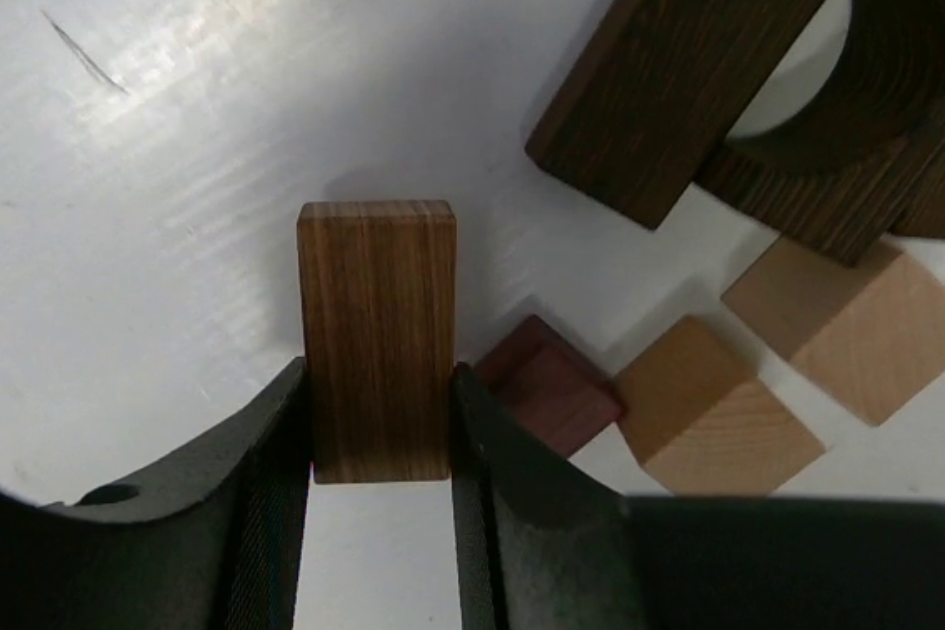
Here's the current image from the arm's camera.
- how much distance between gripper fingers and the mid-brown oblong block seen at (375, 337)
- 0.022m
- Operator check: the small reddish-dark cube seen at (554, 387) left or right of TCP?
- right
